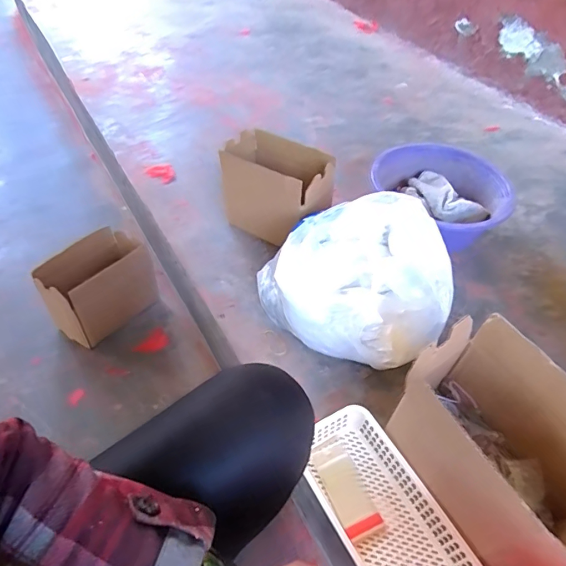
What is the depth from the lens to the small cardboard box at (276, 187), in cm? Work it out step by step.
Edges: (221, 184), (334, 184)
Physical span across the view: about 22.9 cm
Span in the image = 334 - 221 = 113 px
Focal length: about 440 px
Depth = focal length * physical span / span in the image = 440 * 22.9 / 113 = 89.2 cm
